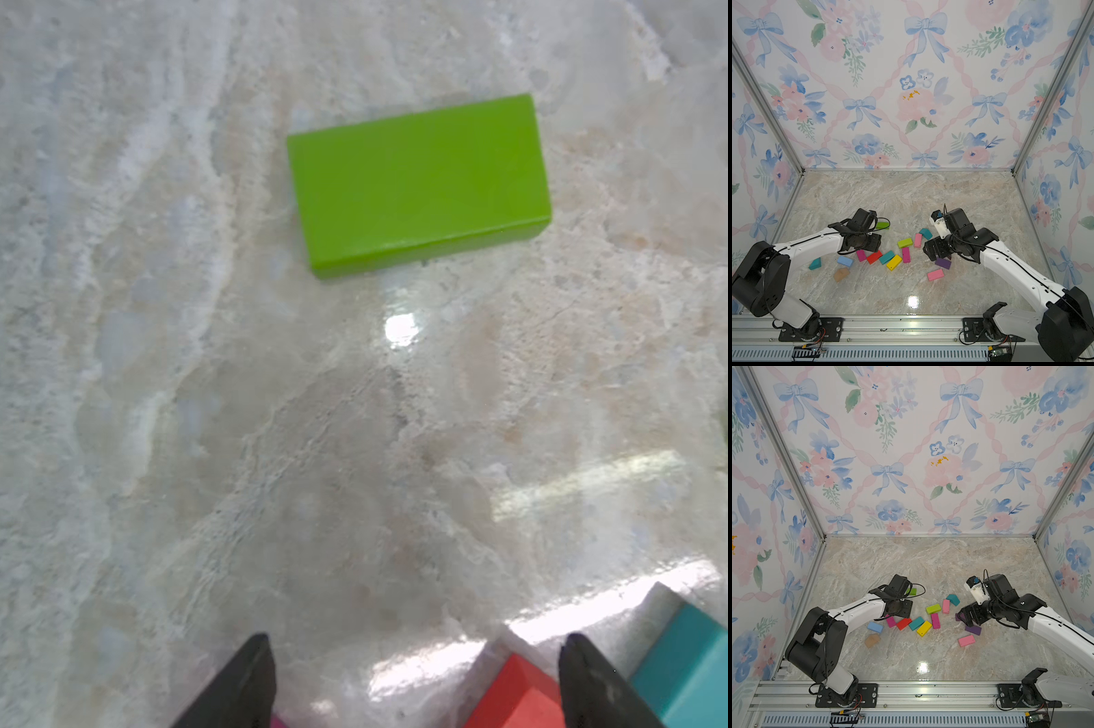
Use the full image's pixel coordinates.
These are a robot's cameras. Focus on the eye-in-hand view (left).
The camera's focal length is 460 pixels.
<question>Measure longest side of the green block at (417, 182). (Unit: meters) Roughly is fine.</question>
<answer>about 0.06 meters</answer>
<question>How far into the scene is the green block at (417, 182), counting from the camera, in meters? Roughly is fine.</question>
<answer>about 0.11 meters</answer>
